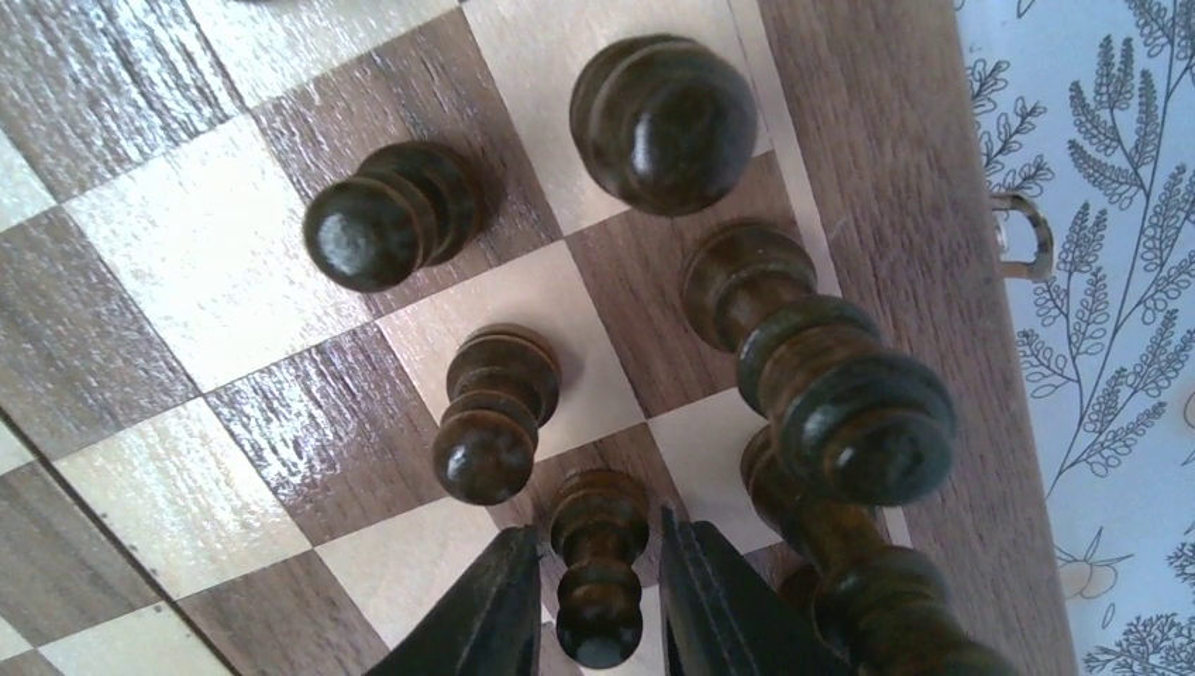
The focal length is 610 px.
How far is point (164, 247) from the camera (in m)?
0.082
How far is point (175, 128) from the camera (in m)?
0.077
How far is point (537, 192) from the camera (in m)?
0.080
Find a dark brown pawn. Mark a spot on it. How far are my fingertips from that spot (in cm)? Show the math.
Where the fingertips would meet: pixel (612, 558), depth ≈ 9.5 cm
Dark brown pawn: pixel (503, 369), depth ≈ 7.8 cm
Forward = object depth - fingertip depth = 7.8 - 9.5 = -1.7 cm
Right of the fingertips ≈ -1.4 cm
Down from the fingertips ≈ -3.1 cm
Distance = sqrt(forward^2 + right^2 + down^2) = sqrt((-1.7)^2 + (-1.4)^2 + (-3.1)^2) = 3.8 cm
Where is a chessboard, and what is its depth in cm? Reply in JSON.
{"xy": [238, 538], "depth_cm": 10.0}
